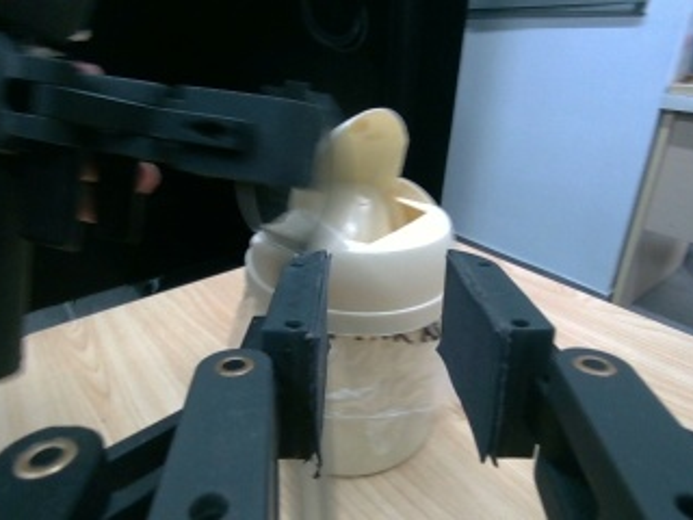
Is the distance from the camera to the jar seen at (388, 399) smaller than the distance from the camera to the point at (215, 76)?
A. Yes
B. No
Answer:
A
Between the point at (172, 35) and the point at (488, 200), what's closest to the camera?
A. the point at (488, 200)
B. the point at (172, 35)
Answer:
B
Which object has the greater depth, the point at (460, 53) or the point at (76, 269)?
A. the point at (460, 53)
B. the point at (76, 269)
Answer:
A
